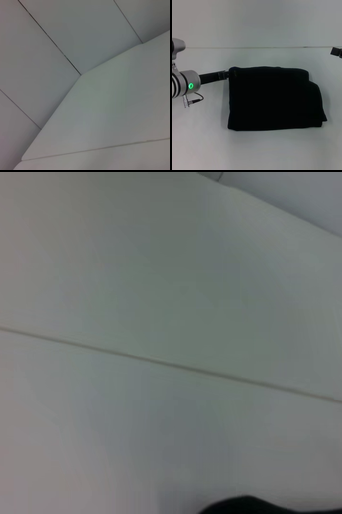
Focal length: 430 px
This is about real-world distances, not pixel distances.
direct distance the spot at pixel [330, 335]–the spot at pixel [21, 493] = 429mm
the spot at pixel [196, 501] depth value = 238mm
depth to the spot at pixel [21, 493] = 190mm
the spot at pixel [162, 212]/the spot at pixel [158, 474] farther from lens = the spot at pixel [162, 212]
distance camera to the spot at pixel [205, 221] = 617mm
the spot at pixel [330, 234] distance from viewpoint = 974mm
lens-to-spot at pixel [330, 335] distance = 528mm
